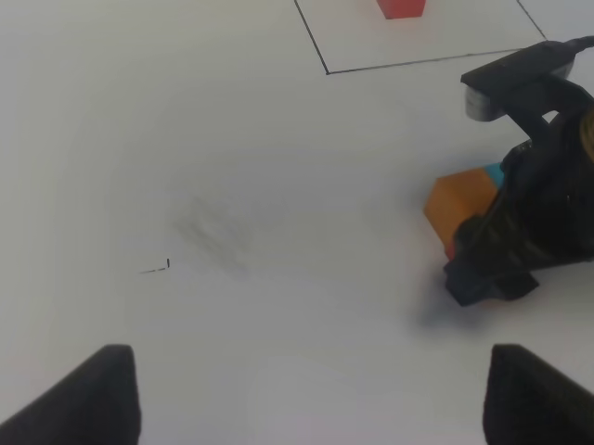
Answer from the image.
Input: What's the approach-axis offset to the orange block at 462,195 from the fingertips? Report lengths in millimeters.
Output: 262
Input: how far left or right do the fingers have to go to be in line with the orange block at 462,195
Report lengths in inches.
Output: 4.3 to the right
